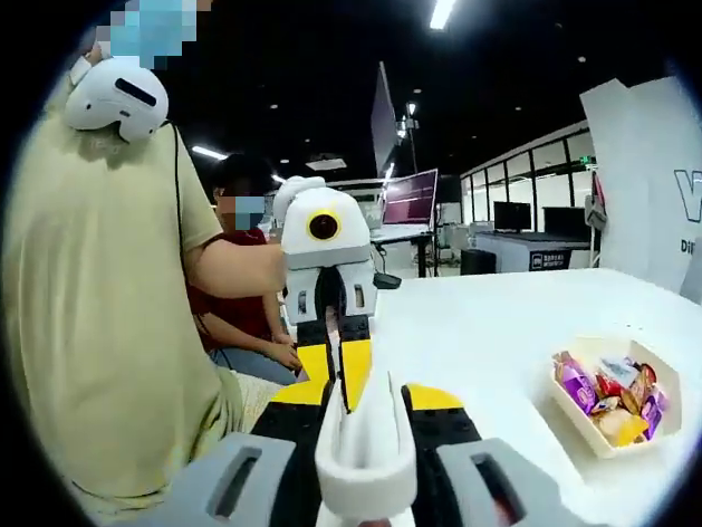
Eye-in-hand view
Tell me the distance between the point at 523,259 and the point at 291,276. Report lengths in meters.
About 2.312 m, straight-line.
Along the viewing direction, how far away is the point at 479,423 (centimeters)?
The depth is 15.5 cm.
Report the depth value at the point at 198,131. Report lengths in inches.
Approximately 103.0 in.
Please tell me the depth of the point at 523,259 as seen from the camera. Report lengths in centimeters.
Roughly 179.2 cm from the viewpoint.
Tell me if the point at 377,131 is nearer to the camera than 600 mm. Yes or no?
no
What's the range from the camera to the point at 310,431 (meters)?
Roughly 0.062 m.
